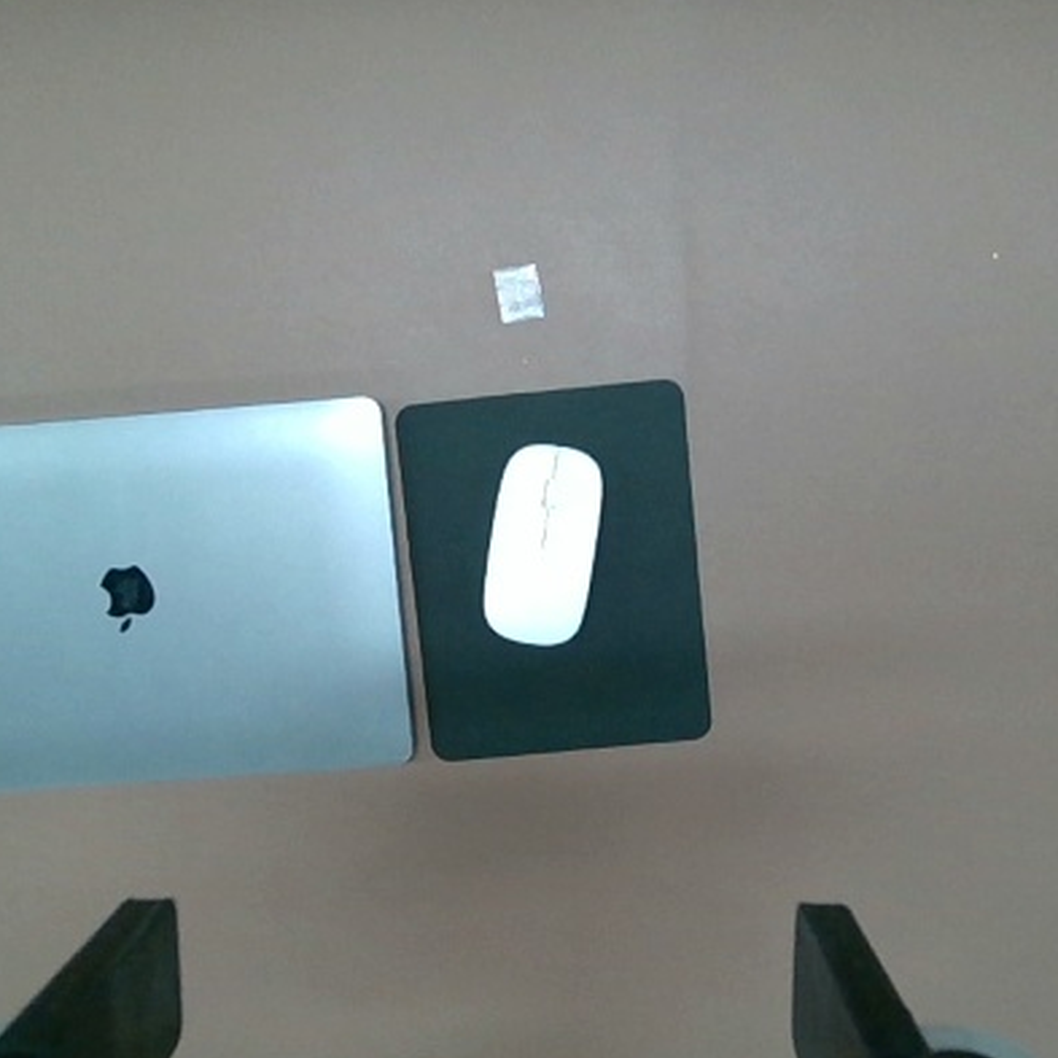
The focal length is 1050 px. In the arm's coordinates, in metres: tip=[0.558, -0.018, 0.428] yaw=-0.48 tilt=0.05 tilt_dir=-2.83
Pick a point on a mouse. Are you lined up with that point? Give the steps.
Mouse: at (547, 547)
Where the gripper would land: (561, 553)
Offset right in the picture ≈ -0.008 m
Offset up in the picture ≈ 0.004 m
Picture right, in the arm's axes = (cos(yaw), sin(yaw)) = (cos(-0.48), sin(-0.48)) = (0.887, -0.462)
Picture up, in the arm's axes = (-sin(yaw), cos(yaw)) = (0.462, 0.887)
Move = offset right · picture right + offset up · picture up = -0.008 · (0.887, -0.462) + 0.004 · (0.462, 0.887) = (-0.005, 0.007) m
Target = tip + move = (0.558, -0.018) + (-0.005, 0.007) = (0.553, -0.011) m
Length of the move = √((-0.005)² + 0.007²) = 0.009 m
Lined up (within 0.02 m)? 0.009 < 0.02, so yes
